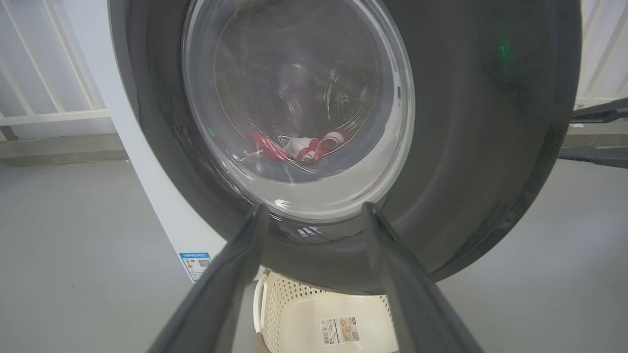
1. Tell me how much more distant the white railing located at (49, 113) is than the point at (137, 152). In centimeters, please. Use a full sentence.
The white railing located at (49, 113) is farther from the camera than the point at (137, 152) by 61.0 centimetres.
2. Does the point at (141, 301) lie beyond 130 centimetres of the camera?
no
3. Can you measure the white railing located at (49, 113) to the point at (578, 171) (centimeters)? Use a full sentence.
Between the white railing located at (49, 113) and the point at (578, 171), the distance is 225.9 centimetres.
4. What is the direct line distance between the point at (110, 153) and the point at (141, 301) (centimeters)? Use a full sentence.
The direct distance between the point at (110, 153) and the point at (141, 301) works out to 78.9 centimetres.
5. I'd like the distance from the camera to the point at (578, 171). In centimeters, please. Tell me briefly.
The point at (578, 171) is at a depth of 92.5 centimetres.
